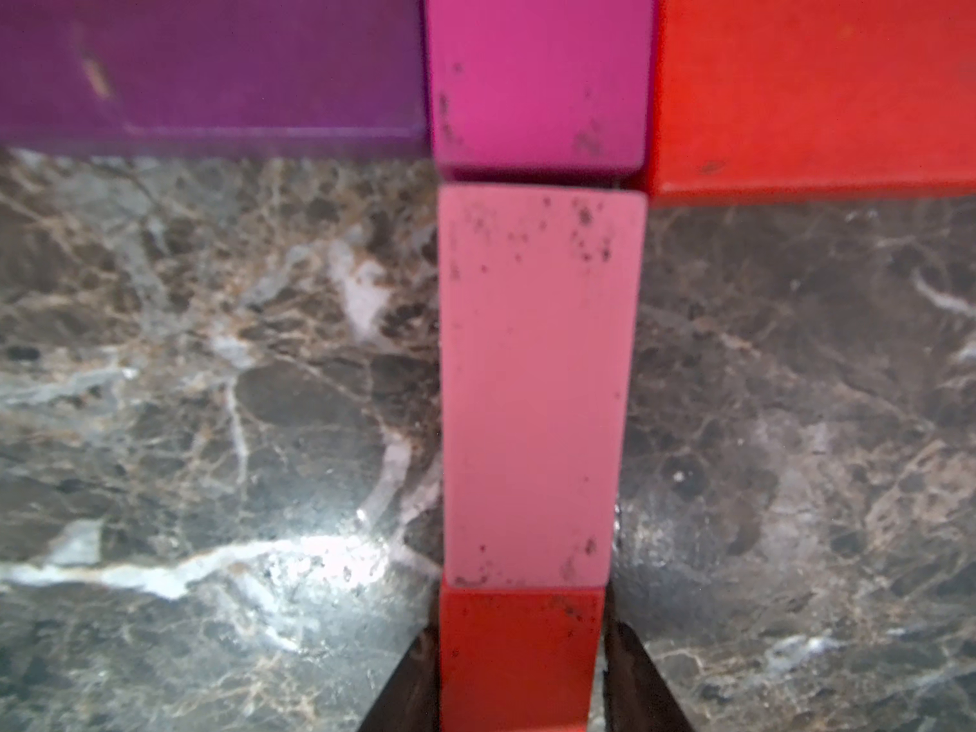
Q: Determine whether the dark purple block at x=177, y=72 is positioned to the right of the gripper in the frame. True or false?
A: false
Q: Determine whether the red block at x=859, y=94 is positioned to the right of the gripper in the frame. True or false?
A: true
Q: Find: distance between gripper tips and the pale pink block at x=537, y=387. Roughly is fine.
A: Around 0.06 metres to the pale pink block at x=537, y=387.
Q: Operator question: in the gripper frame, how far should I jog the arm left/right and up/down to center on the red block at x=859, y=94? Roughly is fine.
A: To center the red block at x=859, y=94 on the tool axis, the gripper moves 0.05 metres to the right and 0.10 metres up.
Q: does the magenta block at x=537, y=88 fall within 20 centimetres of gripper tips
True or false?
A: true
